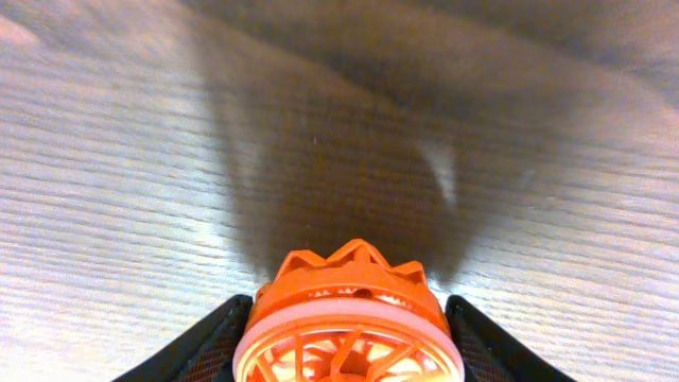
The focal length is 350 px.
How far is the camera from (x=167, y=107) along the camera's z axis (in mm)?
80

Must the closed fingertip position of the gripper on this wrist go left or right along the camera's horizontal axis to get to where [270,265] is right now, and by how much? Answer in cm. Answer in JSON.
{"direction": "left", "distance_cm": 2.0}

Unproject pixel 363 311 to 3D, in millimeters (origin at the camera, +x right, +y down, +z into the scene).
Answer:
(4, 24, 69)

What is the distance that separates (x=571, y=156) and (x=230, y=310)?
0.089 m

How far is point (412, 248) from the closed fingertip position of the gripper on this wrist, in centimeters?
2.7

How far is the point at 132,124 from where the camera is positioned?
0.269ft

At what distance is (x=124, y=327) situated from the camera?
0.387 feet

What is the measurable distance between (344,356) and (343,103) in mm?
55

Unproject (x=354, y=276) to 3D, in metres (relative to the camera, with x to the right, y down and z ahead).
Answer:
(0.003, 0.019, 0.076)

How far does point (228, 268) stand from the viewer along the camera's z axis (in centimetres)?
10.2

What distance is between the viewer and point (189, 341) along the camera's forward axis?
68 mm

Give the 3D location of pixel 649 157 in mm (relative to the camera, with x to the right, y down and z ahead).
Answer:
(72, -8, 80)

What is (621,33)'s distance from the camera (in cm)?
6.7

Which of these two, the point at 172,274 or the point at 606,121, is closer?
the point at 606,121

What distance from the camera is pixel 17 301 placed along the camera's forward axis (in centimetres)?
11.4

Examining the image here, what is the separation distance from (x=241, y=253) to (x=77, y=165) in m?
0.048

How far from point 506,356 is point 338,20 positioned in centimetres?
7.2

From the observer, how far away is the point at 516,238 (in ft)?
0.302

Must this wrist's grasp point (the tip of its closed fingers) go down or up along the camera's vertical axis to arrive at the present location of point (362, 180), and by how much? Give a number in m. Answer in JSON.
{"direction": "up", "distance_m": 0.036}

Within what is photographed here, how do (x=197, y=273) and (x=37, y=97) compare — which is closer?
(x=37, y=97)

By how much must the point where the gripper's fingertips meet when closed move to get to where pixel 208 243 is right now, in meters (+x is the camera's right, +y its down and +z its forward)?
(-0.037, -0.019, 0.003)

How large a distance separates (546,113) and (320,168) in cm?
5.3

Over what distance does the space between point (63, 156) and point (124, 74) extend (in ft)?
0.100

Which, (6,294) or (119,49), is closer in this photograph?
(119,49)

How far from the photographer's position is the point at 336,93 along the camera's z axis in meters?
0.076
